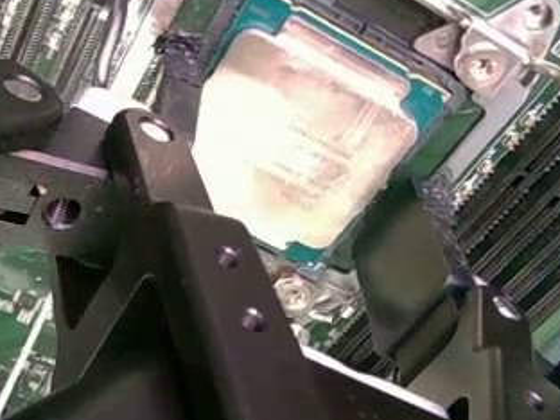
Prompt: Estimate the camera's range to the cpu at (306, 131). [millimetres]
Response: 144

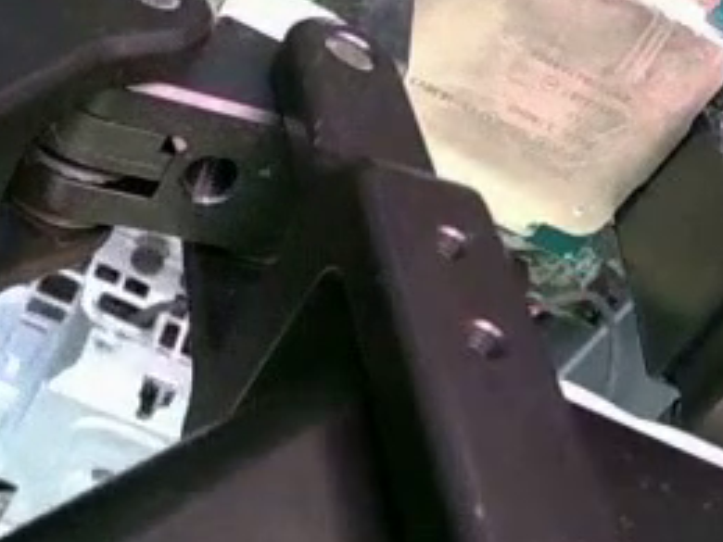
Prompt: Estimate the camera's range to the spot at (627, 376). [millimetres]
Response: 316

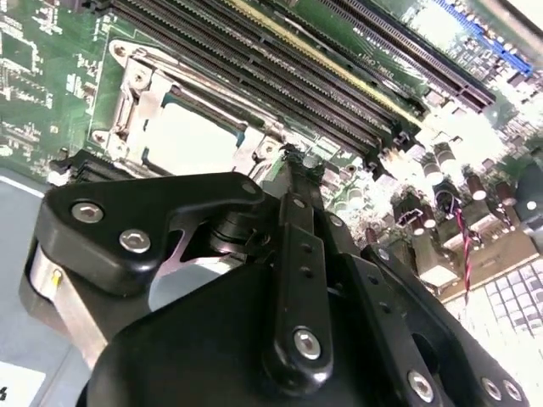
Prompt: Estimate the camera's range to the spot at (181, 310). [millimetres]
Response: 65

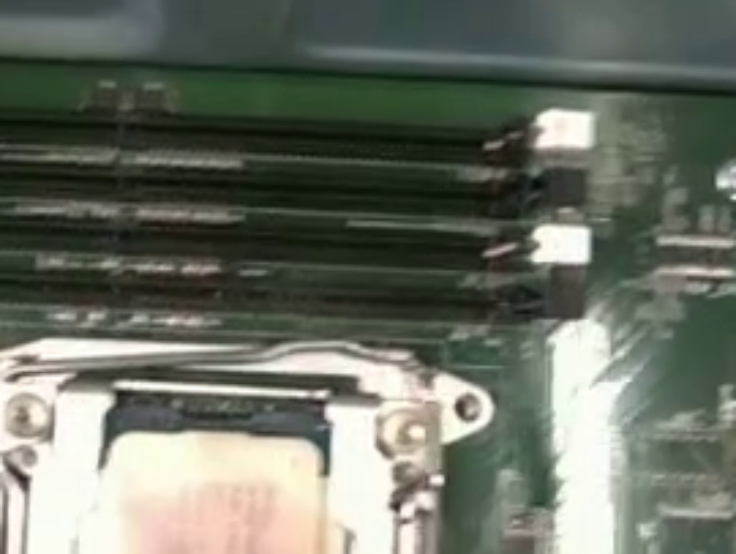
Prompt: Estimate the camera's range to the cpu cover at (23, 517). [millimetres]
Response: 188

